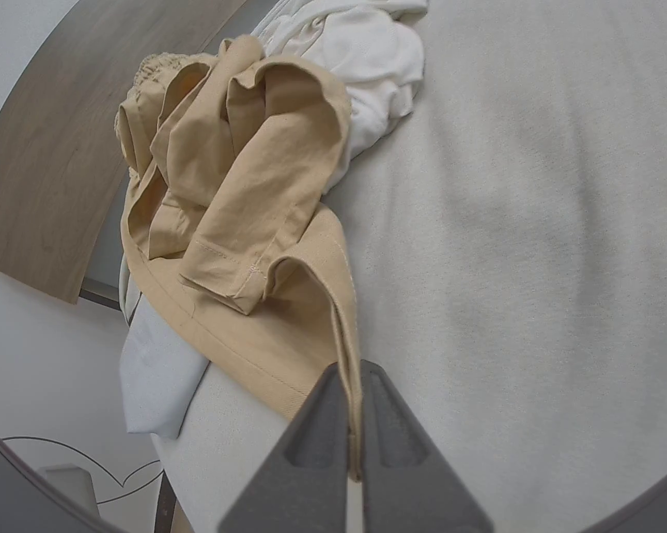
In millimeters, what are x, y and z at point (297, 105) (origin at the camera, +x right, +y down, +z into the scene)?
(-19, -81, 121)

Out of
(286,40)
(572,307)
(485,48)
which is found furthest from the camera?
(286,40)

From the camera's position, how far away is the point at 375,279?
126 millimetres

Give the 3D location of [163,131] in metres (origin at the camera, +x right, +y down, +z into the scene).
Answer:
(-0.129, -0.095, 0.165)

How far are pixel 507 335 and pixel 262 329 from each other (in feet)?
0.358

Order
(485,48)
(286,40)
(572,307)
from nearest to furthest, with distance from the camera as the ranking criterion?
(572,307) < (485,48) < (286,40)

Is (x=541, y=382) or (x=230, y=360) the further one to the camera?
(x=230, y=360)

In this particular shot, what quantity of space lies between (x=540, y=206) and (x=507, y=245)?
0.020m

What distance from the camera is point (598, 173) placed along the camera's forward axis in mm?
68

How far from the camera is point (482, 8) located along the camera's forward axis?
115 millimetres

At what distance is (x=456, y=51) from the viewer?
0.408 ft

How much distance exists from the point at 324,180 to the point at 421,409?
106 millimetres

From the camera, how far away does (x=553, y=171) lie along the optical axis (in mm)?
81

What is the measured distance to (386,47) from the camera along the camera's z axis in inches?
5.14

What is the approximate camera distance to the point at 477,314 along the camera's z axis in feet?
0.294

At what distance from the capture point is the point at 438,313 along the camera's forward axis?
100mm

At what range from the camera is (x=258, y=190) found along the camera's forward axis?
4.89 inches

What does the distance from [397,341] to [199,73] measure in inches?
9.45

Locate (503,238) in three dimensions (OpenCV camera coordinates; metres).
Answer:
(0.065, -0.009, 0.091)

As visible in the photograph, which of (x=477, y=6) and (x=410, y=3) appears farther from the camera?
(x=410, y=3)

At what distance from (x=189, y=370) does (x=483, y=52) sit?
0.303m

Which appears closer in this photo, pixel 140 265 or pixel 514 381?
pixel 514 381

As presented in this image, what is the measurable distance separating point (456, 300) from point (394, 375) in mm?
39
